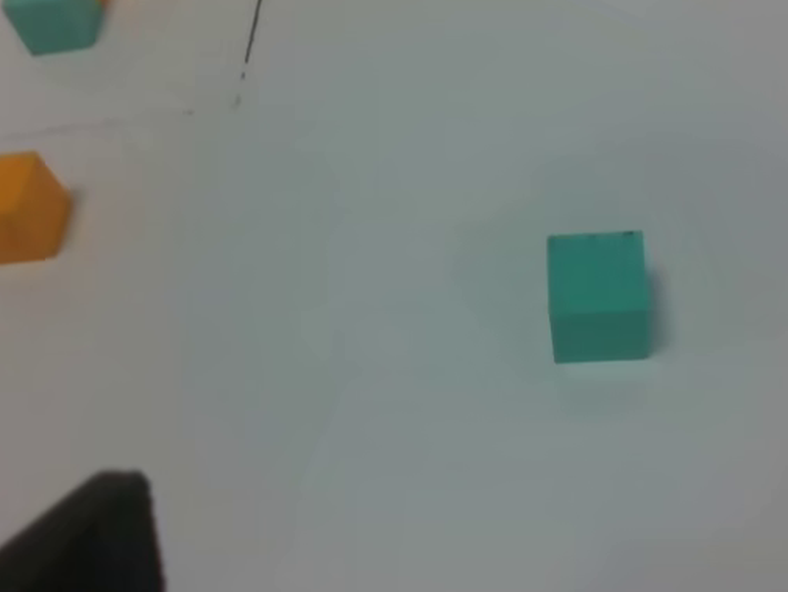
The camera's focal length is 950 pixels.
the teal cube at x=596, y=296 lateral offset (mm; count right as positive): 65
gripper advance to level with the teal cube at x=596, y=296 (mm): 247
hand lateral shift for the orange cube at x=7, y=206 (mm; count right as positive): -203
